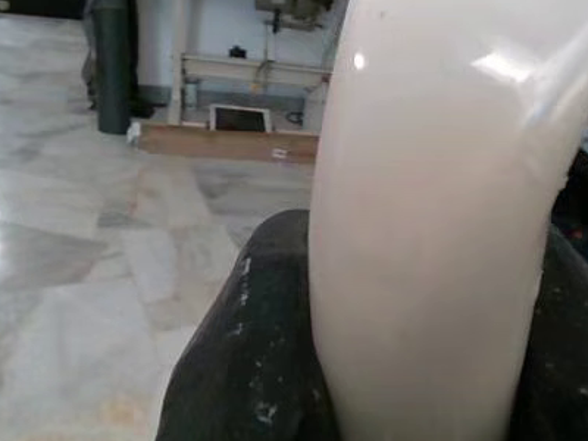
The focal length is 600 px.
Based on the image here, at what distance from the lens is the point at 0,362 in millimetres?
1208

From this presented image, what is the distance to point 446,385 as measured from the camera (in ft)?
0.185

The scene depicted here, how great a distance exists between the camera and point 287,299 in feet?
0.201

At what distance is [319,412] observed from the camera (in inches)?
2.17

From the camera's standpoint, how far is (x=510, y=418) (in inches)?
2.32

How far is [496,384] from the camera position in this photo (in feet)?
0.186

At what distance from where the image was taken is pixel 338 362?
5.8cm

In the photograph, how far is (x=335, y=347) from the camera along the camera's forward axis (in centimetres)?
5.7
